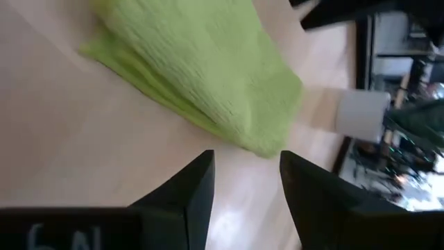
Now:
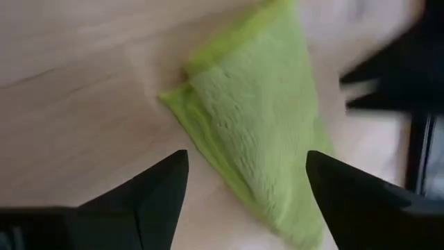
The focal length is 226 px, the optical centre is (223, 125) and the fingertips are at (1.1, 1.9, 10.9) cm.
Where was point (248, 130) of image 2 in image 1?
[187, 61]
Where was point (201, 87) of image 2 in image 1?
[120, 26]
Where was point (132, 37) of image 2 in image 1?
out of view
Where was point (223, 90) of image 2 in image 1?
[143, 24]
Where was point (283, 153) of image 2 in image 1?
[232, 76]
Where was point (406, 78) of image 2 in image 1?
out of view
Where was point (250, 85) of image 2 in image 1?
[171, 12]
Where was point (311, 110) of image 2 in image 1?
[254, 25]
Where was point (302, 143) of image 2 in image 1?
[250, 61]
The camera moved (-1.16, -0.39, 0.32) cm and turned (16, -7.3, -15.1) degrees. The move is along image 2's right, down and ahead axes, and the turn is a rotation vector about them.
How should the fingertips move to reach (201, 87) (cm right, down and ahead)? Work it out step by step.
Same point in image 1: (120, 26)
Lens distortion: small
Without the rotation = (120, 26) rotated by (-16, 7.3, 15.1) degrees = (178, 80)
Parallax in x = 178 - 201 = -23 px
Pixels from centre = 178 - 223 = -45 px
Depth = (focal length * move right - pixels from centre * move ahead) / parallax = (226 * (-1.16) - (-45) * 0.32) / (-23) = (-262.16 - (-14.4)) / (-23) = -247.76 / (-23) = 10.8 cm
Right of the camera = (x - centre x) * depth / focal length = (201 - 223) * 10.8 / 226 = -1.1 cm
Down from the camera = (y - centre y) * depth / focal length = (87 - 125) * 10.8 / 226 = -1.8 cm
From the fingertips = (right, down, depth) - fingertips = (-1.1, -1.8, 10.8) - (1.1, 1.9, 10.9) = (-2.2, -3.7, -0.1) cm
Would the fingertips close on that exact spot? no
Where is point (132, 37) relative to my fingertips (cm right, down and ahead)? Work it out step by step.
Same point in image 1: out of view, so can't triangulate
Depth ≈ 9.5 cm
Right of the camera = (x - centre x) * depth / focal length = (132 - 223) * 9.5 / 226 = -3.8 cm
Down from the camera = (y - centre y) * depth / focal length = (37 - 125) * 9.5 / 226 = -3.7 cm
From the fingertips = (right, down, depth) - fingertips = (-3.8, -3.7, 9.5) - (1.1, 1.9, 10.9) = (-4.9, -5.6, -1.4) cm
Would the fingertips close on that exact spot? no
